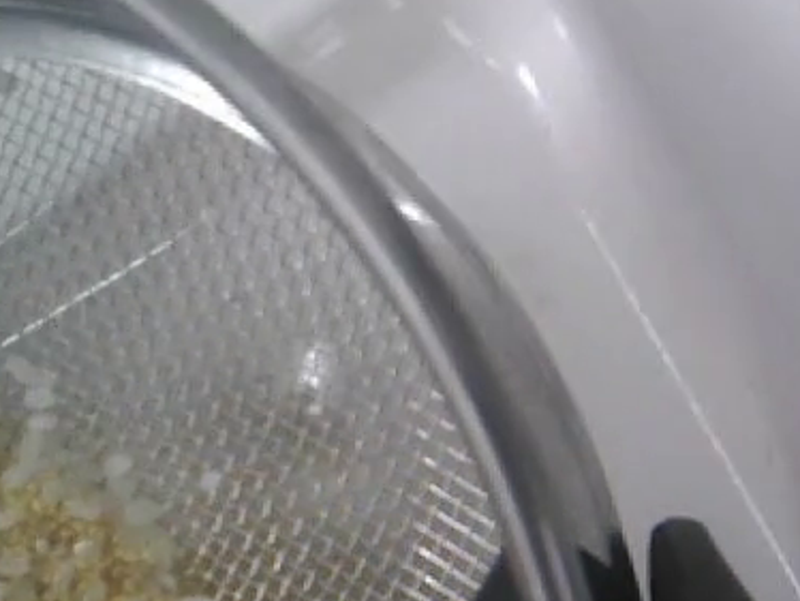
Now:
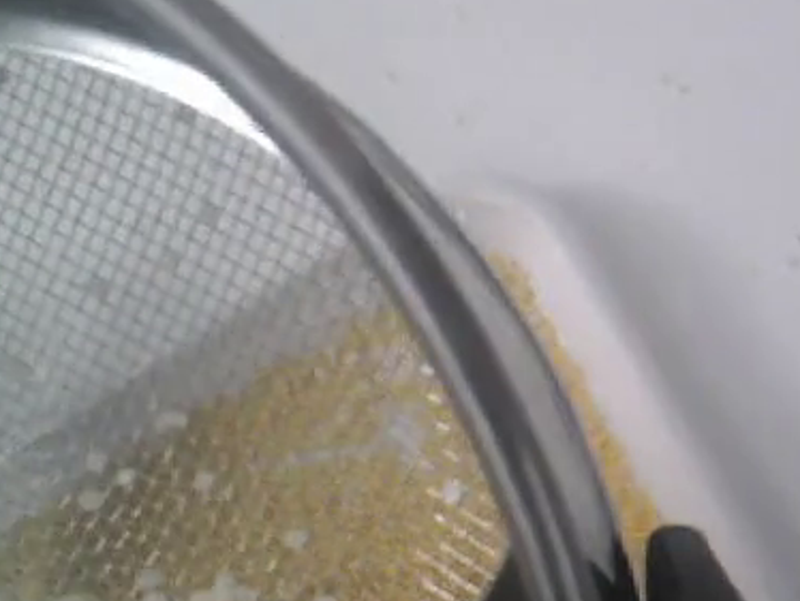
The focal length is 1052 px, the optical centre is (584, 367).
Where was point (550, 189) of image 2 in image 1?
out of view
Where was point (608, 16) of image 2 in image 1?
out of view
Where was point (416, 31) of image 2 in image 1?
out of view
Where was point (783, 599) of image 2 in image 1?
out of view
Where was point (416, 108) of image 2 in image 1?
out of view
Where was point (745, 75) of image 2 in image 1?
out of view
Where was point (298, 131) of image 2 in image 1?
moved
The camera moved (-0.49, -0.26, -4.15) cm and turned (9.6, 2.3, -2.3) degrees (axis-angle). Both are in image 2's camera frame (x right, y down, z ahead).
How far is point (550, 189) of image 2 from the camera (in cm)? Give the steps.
In image 1: out of view, so can't triangulate
Estimated depth: about 23.7 cm
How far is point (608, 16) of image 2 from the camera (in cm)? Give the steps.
In image 1: out of view, so can't triangulate
Estimated depth: about 24.6 cm
